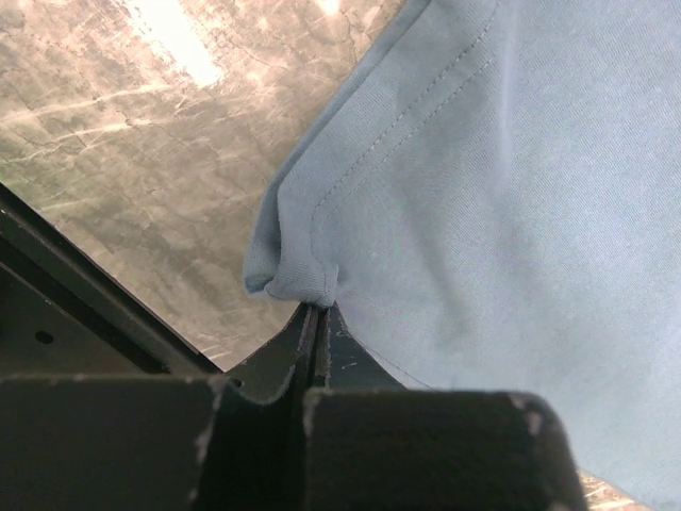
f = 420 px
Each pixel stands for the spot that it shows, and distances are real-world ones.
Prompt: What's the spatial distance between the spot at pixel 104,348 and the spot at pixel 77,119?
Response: Approximately 8.7 cm.

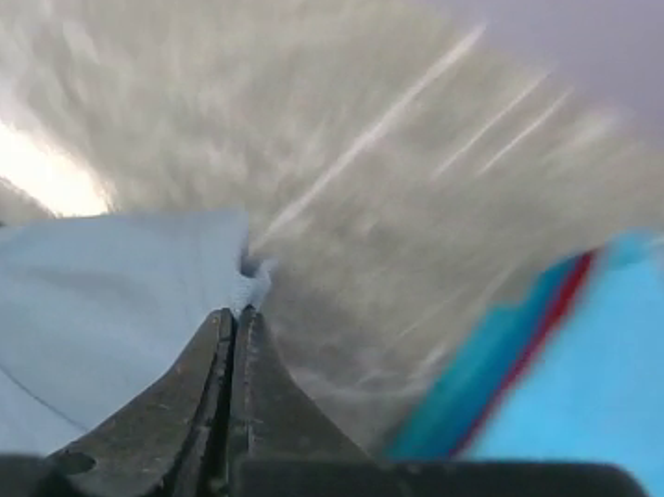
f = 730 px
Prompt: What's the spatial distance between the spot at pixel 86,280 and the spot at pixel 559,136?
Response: Approximately 27.8 cm.

